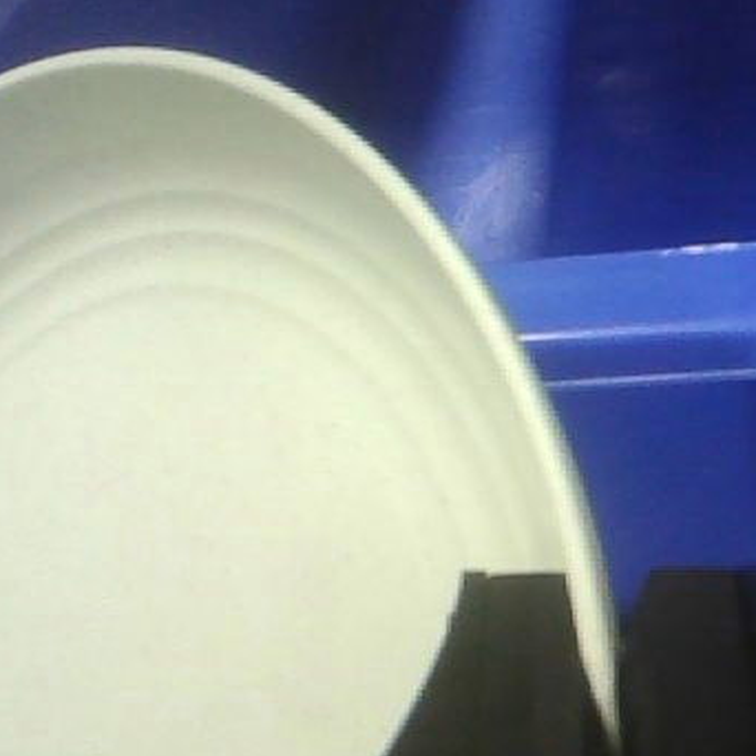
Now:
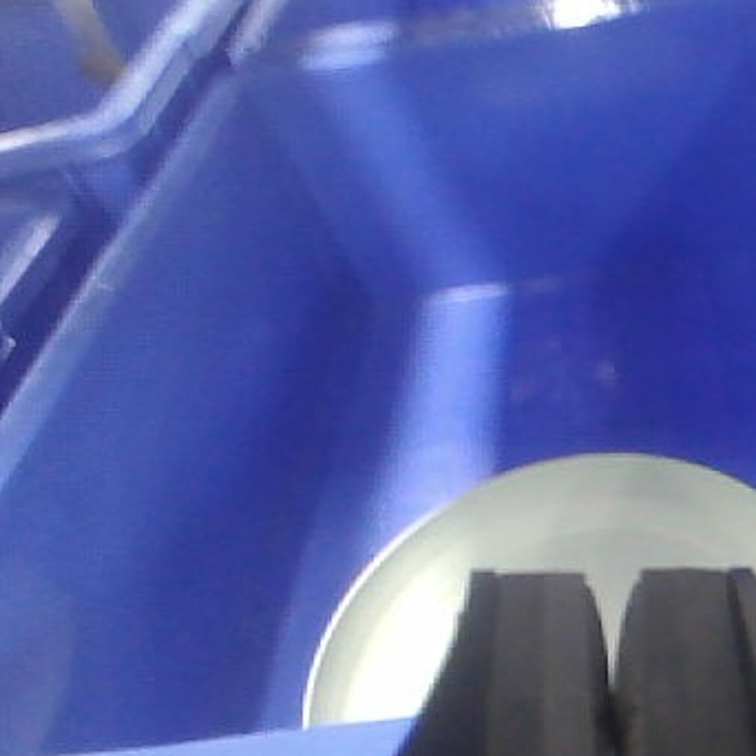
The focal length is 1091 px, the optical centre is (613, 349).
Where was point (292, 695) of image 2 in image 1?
hidden
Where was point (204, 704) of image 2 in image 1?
hidden
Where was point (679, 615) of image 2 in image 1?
on the gripper
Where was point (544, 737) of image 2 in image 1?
on the gripper
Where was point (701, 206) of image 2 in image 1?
out of view
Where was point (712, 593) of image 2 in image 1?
on the gripper
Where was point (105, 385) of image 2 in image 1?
out of view
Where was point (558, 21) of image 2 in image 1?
out of view
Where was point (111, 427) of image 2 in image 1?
[118, 11]
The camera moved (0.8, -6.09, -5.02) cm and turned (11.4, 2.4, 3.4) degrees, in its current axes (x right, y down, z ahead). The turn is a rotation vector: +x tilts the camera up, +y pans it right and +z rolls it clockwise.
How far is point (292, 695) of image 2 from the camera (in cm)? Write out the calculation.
In image 1: hidden, so can't triangulate
Depth by eye ≈ 47.8 cm
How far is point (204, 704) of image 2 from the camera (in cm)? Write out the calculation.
In image 1: hidden, so can't triangulate
Depth by eye ≈ 45.7 cm
